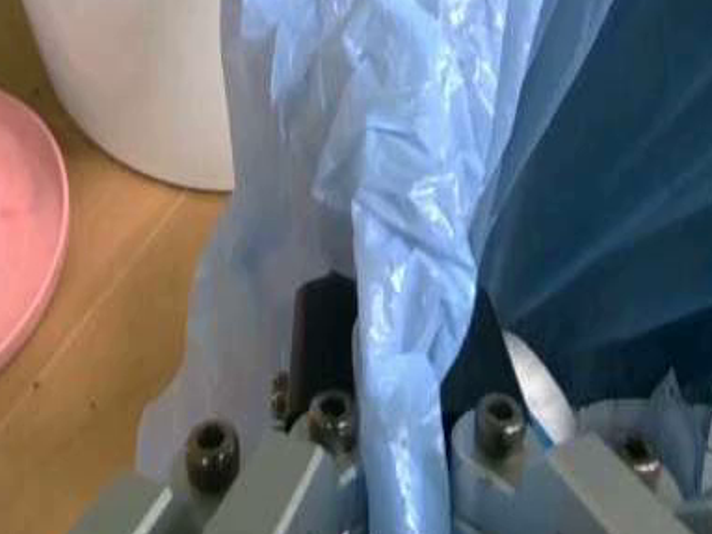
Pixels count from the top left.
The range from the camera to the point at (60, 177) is 423 mm.
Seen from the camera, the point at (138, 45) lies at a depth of 376 mm.
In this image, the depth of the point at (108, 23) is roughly 370 mm.
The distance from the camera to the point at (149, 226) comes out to 452 mm.
